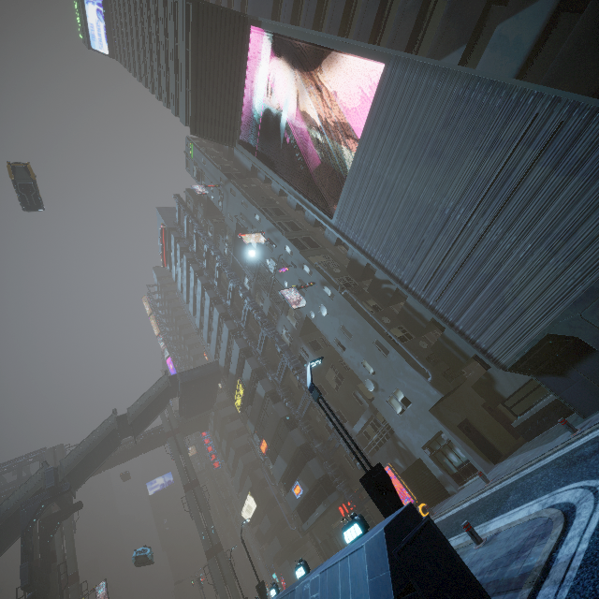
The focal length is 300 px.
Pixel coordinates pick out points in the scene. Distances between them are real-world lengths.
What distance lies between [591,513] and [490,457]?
13002 mm

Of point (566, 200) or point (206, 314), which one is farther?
point (206, 314)

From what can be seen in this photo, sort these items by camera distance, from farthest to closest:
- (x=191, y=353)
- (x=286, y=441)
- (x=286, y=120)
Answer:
(x=191, y=353)
(x=286, y=120)
(x=286, y=441)

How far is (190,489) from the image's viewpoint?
44.7 m

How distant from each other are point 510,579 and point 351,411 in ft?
69.7

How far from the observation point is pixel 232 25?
22594 mm

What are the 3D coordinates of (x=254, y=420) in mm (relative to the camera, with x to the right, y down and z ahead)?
(-5205, 13898, 34344)

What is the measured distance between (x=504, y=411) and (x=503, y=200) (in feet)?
48.5

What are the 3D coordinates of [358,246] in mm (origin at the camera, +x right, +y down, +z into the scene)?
(3563, -3170, 17953)

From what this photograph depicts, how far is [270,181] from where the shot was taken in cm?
3044

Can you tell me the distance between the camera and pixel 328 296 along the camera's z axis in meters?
23.7

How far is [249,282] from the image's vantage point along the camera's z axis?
115 ft

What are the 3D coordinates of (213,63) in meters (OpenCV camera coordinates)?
(-6.94, -19.16, 24.28)

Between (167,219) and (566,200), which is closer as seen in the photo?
(566,200)

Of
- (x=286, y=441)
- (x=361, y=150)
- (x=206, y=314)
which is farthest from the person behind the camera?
(x=206, y=314)

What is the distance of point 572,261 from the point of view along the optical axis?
10.2 m

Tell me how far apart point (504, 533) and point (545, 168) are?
37.4ft

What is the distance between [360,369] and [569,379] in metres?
12.4

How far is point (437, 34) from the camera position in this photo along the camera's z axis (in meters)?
14.9

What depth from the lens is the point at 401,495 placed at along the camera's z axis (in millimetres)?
21625

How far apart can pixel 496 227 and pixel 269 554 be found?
186 ft

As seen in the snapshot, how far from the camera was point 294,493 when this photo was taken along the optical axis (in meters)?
29.1

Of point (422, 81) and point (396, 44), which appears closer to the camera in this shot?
point (422, 81)
